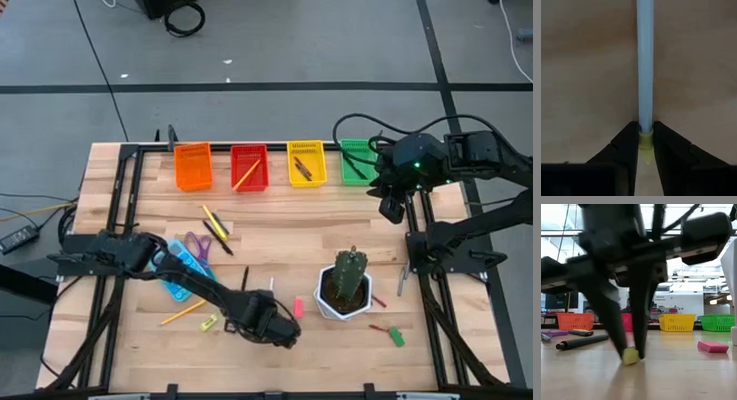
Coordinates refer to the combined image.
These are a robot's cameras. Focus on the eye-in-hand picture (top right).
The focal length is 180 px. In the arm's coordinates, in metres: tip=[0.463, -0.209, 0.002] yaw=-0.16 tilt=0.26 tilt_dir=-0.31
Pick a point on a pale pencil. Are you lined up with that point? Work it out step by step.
Pale pencil: at (645, 64)
Going straight down, the gripper lands at: (647, 130)
Offset right in the image ~ -0.002 m
Offset up in the image ~ 0.040 m
Image right, in the arm's axes = (cos(yaw), sin(yaw)) = (cos(-0.16), sin(-0.16)) = (0.987, -0.159)
Image up, in the arm's axes = (-sin(yaw), cos(yaw)) = (0.159, 0.987)
Move = offset right * image right + offset up * image up = -0.002 * (0.987, -0.159) + 0.040 * (0.159, 0.987) = (0.004, 0.040) m
Target = tip + move = (0.463, -0.209) + (0.004, 0.040) = (0.467, -0.169) m
Length of the move = sqrt(0.004**2 + 0.040**2) = 0.040 m
Lined up (within 0.02 m)? 0.040 >= 0.02, so no
